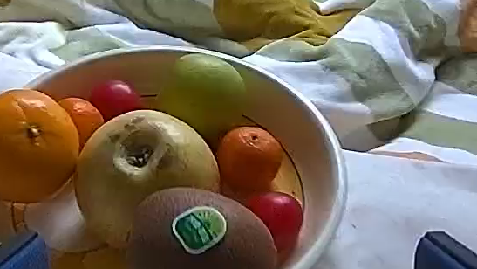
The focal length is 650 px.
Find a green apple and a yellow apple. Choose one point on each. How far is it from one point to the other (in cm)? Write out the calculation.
Green apple: at (210, 92), depth ~ 35.5 cm
Yellow apple: at (145, 175), depth ~ 28.9 cm
Difference across the image ~ 4.6 cm
Depth difference = 35.5 - 28.9 = 6.6 cm
Total distance = sqrt(difference across the image**2 + depth difference**2) = sqrt(4.6**2 + 6.6**2) = 8.0 cm
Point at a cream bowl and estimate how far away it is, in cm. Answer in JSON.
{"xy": [328, 162], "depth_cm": 34.1}
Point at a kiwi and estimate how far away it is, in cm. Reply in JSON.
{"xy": [203, 249], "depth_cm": 24.7}
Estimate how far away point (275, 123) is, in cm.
38.1
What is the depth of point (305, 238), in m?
0.314
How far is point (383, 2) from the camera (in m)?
0.755
